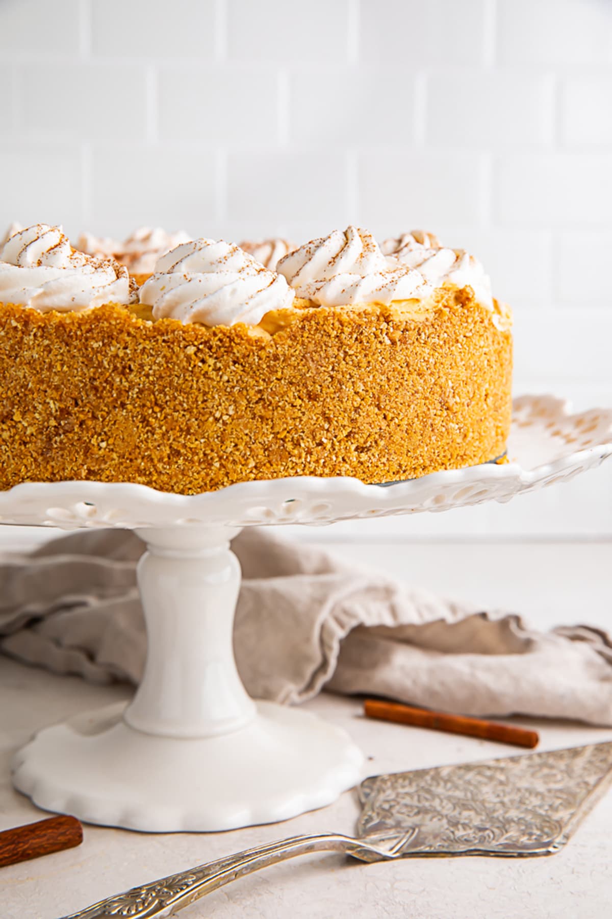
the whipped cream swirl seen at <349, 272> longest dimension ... 5.1 cm
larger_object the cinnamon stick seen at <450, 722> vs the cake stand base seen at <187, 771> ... the cake stand base
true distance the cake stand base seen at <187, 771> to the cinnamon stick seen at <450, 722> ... 11.4 cm
